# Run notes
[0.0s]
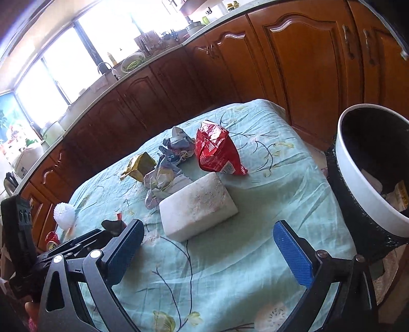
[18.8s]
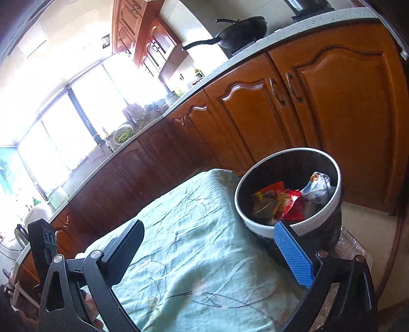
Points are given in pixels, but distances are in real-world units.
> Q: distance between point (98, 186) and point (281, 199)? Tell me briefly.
163.4 cm or so.
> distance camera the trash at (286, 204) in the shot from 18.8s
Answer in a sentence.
The depth is 25.3 cm.
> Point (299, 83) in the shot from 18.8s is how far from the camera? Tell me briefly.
Depth: 37.8 cm.
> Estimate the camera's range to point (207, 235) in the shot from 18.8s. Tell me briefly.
Roughly 29.0 cm.
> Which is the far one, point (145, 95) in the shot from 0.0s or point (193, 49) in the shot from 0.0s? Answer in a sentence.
Point (145, 95) in the shot from 0.0s lies farther out.
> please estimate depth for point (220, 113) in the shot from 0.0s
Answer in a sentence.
It's 33.1 cm away.
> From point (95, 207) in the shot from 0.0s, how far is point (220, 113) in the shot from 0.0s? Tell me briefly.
Roughly 38.3 cm in a straight line.
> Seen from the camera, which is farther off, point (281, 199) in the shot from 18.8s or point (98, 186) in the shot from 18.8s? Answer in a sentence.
It would be point (98, 186) in the shot from 18.8s.
